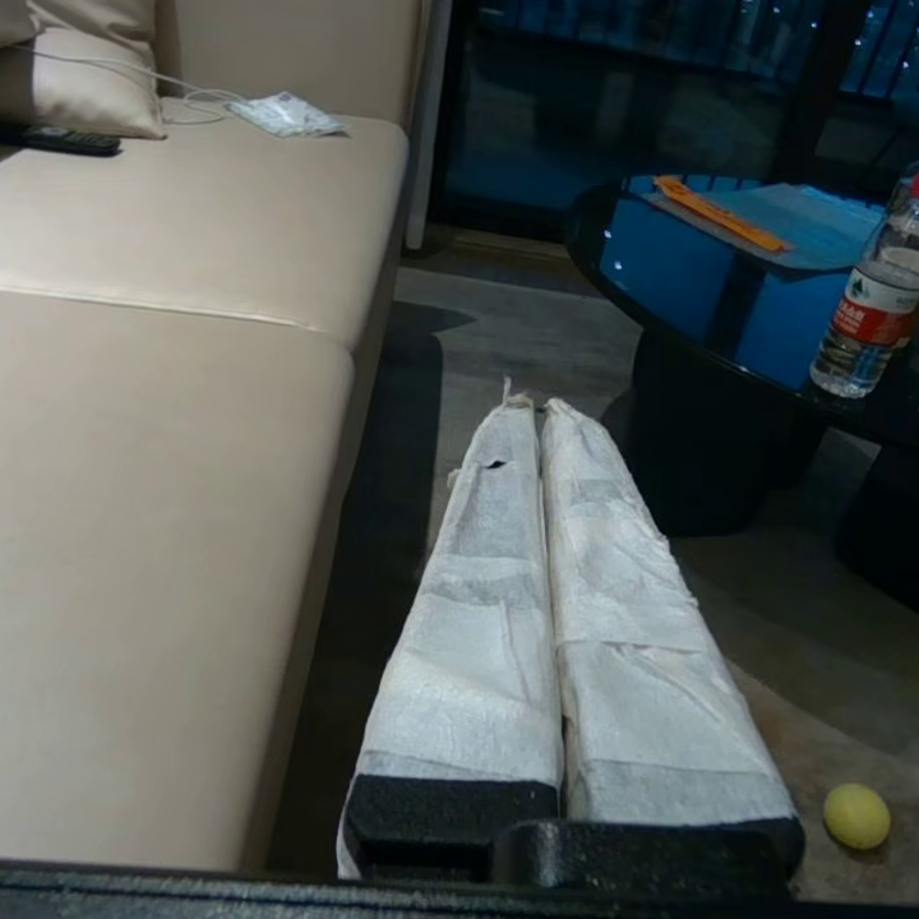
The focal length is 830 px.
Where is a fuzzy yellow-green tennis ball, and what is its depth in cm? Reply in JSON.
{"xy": [857, 812], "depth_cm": 88.6}
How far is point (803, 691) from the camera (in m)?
1.083
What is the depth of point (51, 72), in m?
1.100
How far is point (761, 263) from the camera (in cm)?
112.4
